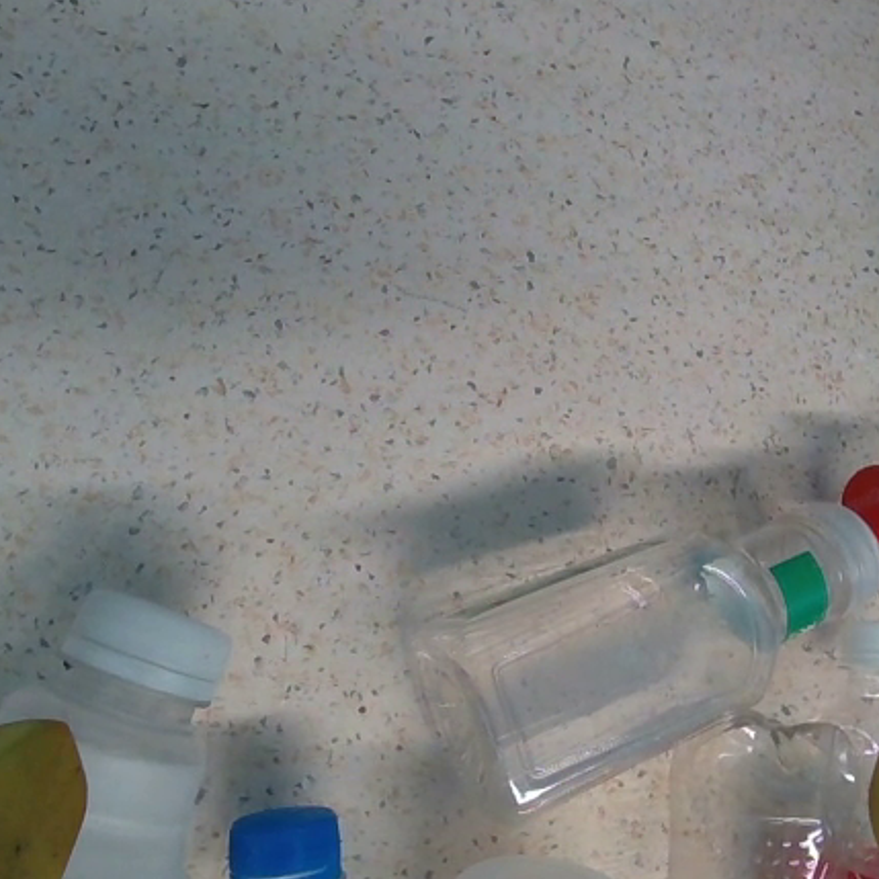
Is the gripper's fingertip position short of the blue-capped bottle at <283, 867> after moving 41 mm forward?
yes

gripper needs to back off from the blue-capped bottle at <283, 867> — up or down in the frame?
up

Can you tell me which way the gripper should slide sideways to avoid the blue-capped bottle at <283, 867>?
right

